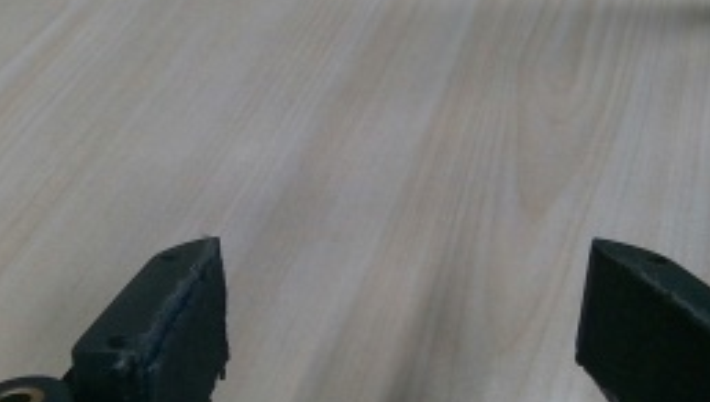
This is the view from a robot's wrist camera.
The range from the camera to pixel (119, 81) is 18.3 cm.
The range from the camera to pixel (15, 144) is 16.6 cm.
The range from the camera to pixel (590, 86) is 20.3 cm.
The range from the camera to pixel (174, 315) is 7.6 cm.
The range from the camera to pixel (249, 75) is 19.0 cm.
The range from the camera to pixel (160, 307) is 7.6 cm.
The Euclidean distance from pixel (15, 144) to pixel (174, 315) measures 11.9 cm.
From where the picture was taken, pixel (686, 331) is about 7.6 cm away.
